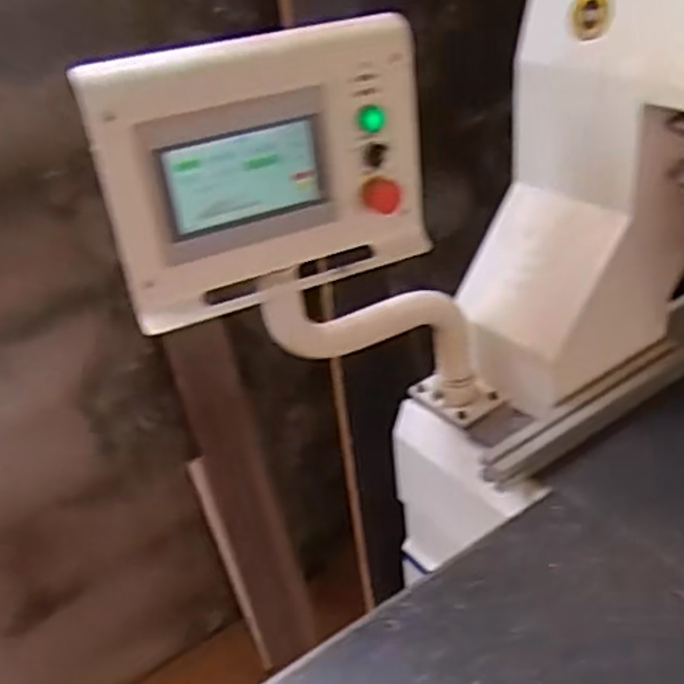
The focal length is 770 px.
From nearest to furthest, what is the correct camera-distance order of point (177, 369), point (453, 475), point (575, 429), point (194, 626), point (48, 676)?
point (575, 429), point (453, 475), point (177, 369), point (48, 676), point (194, 626)

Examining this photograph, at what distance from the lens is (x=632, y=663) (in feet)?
2.464

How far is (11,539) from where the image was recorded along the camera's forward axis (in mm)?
1389

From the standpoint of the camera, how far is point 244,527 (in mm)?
1516

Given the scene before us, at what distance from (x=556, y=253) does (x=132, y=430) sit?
80.4 centimetres

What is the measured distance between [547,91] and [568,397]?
0.408m

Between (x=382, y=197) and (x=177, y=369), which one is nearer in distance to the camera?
(x=382, y=197)

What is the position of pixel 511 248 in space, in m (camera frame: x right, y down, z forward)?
(0.242, -0.134, 1.094)

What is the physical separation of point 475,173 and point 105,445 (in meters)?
0.923

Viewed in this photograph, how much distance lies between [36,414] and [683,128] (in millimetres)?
1087

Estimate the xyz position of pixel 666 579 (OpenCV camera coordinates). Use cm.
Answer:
(35.7, 26.2, 84.3)

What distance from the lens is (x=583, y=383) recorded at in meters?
1.046

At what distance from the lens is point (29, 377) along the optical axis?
4.196 feet

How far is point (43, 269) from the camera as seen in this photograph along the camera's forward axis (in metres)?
1.228

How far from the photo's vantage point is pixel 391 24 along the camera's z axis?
0.799 m

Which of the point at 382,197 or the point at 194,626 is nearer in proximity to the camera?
the point at 382,197

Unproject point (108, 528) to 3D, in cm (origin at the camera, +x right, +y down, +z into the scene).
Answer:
(-45.4, 36.4, 148.5)

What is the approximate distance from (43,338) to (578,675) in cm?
95.5

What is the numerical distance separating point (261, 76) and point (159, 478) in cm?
91.1

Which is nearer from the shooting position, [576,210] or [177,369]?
[576,210]

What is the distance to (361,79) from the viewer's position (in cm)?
81.1

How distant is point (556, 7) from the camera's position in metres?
0.974

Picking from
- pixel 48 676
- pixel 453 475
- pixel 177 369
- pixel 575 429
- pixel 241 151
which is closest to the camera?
pixel 241 151
